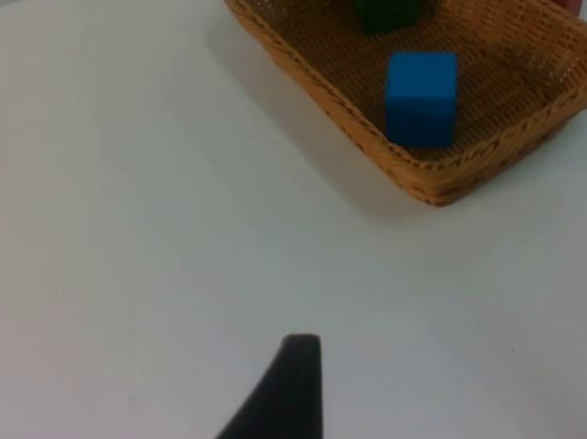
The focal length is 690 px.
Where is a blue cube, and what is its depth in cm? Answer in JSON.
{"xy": [423, 96], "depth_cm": 48.0}
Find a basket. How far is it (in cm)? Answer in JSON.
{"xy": [314, 93], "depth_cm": 49.7}
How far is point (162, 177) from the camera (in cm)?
53.2
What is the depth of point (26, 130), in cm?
57.4
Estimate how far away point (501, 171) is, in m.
0.506
